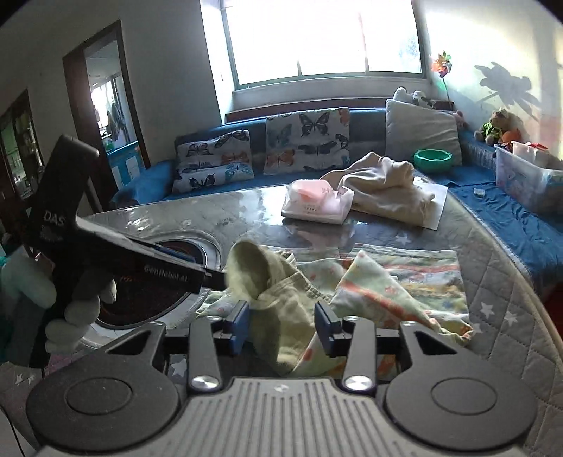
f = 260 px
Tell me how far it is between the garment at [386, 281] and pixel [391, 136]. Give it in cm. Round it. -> 173 centimetres.
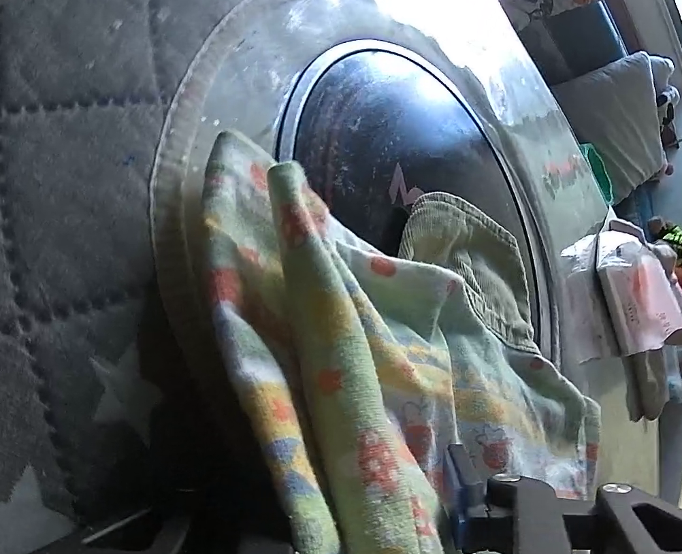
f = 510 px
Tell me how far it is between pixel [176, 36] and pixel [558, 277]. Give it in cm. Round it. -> 33 centimetres.
